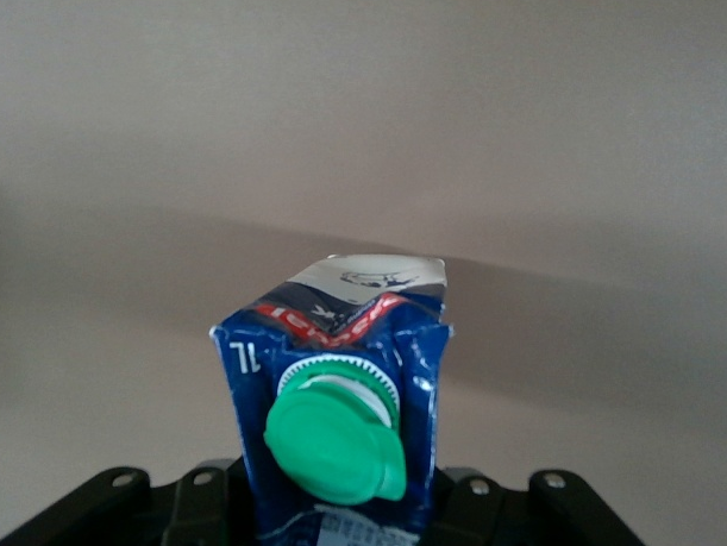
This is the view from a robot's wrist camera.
I need the actual distance from the spot at pixel [324, 36] to the milk at [337, 393], not the on-screen one.
a) 259mm
b) 533mm
Answer:
a
Could you estimate how far the milk at [337, 393] is from the camera?
a) 201mm
b) 101mm
Answer:
b
In terms of distance to the camera, which is greater: the spot at pixel [553, 249] or the spot at pixel [330, 532]?
a) the spot at pixel [553, 249]
b) the spot at pixel [330, 532]
Answer:
a
camera-to-spot at pixel [74, 309] minus camera-to-spot at pixel [324, 36]?
a) 89mm
b) 188mm
Answer:
a
The spot at pixel [572, 67] — depth?
a) 273mm
b) 76mm
c) 144mm
Answer:
a
